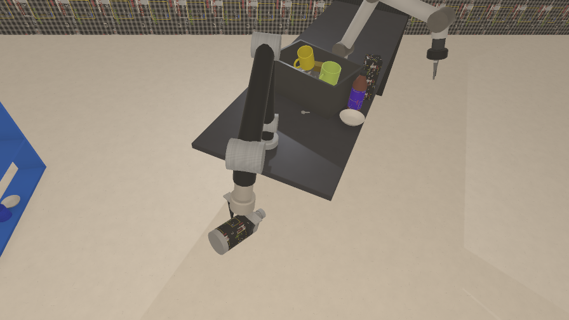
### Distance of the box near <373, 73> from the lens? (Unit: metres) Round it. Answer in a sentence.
The box near <373, 73> sits about 1.4 m away.

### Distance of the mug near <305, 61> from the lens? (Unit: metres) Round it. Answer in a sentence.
The mug near <305, 61> sits about 1.4 m away.

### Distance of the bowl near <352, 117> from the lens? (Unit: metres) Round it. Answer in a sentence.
The bowl near <352, 117> sits about 1.4 m away.

